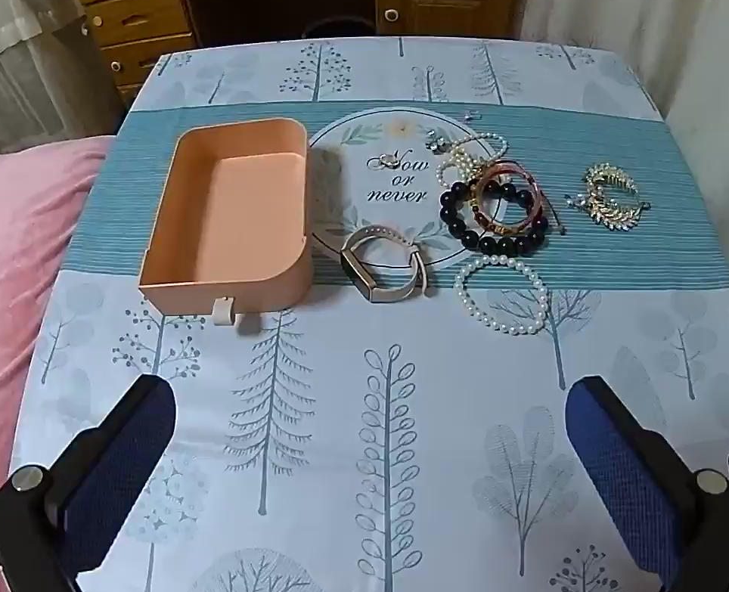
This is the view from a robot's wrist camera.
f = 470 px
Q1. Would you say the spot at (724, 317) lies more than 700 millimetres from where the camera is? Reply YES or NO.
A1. NO

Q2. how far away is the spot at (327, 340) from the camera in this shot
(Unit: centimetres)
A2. 35 centimetres

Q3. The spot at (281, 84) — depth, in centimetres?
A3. 50 centimetres

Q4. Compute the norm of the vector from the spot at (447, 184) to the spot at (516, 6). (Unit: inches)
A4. 33 inches

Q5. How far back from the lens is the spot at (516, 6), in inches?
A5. 37 inches

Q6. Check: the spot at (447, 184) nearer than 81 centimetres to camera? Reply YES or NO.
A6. YES

